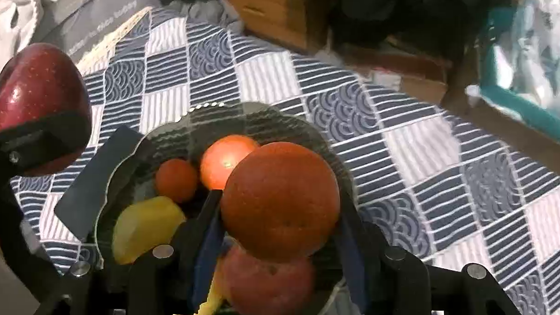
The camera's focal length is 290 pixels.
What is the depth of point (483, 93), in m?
0.379
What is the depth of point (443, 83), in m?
0.596
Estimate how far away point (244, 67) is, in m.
0.372
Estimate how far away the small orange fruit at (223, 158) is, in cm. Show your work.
Real size ≈ 6.0 cm
Opposite edges: (203, 183), (244, 135)
Size in the image = √((244 − 203)² + (183 − 135)²) = 63 px
Distance from the camera = focal length × real size ÷ size in the image = 290 × 6.0 ÷ 63 = 27.6 cm
